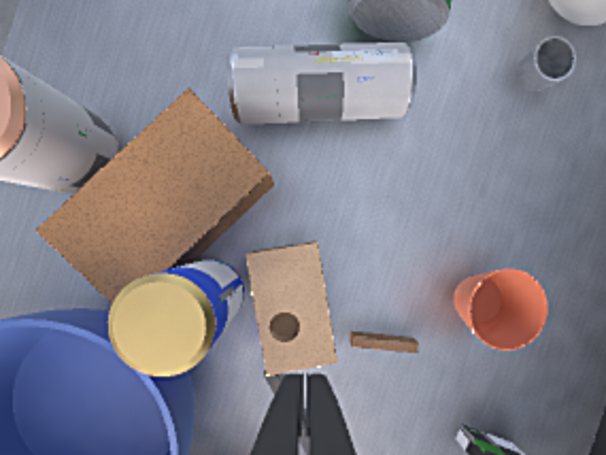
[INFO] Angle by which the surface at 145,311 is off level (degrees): 0
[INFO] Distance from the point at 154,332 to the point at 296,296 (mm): 112
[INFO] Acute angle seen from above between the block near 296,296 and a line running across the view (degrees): 81
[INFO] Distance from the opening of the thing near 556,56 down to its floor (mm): 24
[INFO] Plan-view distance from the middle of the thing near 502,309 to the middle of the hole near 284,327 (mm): 164
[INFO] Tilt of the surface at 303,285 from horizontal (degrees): 0
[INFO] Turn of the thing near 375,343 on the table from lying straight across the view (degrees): 7
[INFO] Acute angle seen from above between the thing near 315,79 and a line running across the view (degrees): 4
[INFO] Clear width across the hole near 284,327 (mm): 22
